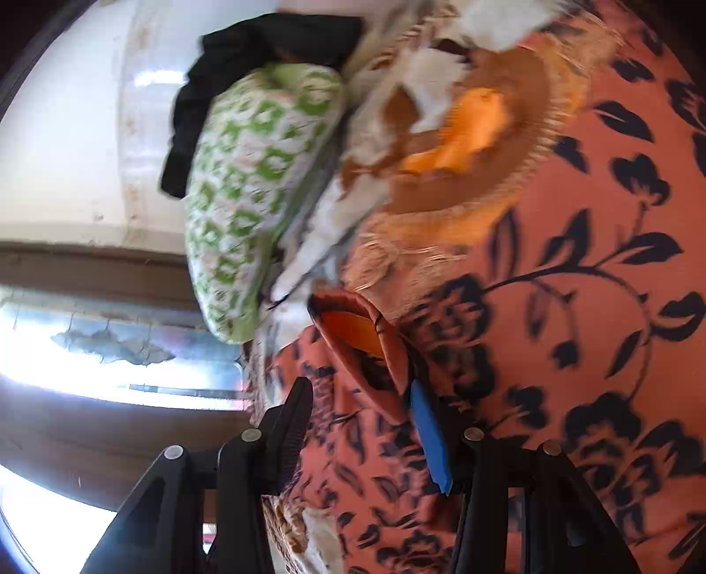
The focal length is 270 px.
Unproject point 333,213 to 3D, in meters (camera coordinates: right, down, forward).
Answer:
(-0.023, -0.091, 0.243)

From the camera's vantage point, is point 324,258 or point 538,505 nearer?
point 538,505

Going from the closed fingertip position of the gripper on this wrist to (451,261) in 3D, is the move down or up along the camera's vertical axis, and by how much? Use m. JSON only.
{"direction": "up", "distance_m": 0.062}

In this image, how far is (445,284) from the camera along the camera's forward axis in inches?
5.38

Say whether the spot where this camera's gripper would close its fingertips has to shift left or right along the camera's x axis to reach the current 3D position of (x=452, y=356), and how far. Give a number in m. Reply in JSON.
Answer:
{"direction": "right", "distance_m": 0.047}

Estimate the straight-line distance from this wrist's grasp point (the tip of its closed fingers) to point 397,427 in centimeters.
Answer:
4.3

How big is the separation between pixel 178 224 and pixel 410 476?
1151 millimetres

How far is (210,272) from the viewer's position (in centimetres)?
37.6

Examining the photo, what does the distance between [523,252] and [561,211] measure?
0.087ft

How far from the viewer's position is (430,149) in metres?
0.148

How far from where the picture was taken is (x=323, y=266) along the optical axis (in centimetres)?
29.2

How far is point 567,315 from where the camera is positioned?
82 millimetres

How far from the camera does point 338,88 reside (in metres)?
0.219

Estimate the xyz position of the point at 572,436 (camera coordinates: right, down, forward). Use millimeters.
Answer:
(84, 49, 72)

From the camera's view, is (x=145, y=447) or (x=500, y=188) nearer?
(x=500, y=188)

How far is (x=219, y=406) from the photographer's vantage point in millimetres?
803

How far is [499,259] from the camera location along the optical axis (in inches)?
4.38

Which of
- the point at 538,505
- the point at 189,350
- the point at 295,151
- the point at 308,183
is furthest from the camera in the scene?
the point at 189,350

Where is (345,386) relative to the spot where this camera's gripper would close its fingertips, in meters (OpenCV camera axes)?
(-0.011, 0.021, 0.072)

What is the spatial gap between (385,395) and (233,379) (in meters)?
0.889

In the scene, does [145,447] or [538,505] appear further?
[145,447]

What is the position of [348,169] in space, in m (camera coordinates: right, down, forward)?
(-0.010, -0.140, 0.242)

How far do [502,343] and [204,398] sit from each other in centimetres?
94.5

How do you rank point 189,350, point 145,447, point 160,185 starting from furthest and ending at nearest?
point 189,350 > point 145,447 > point 160,185

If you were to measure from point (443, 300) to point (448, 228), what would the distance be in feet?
0.130

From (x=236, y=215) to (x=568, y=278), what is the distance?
1.148 ft

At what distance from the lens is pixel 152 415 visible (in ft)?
2.146
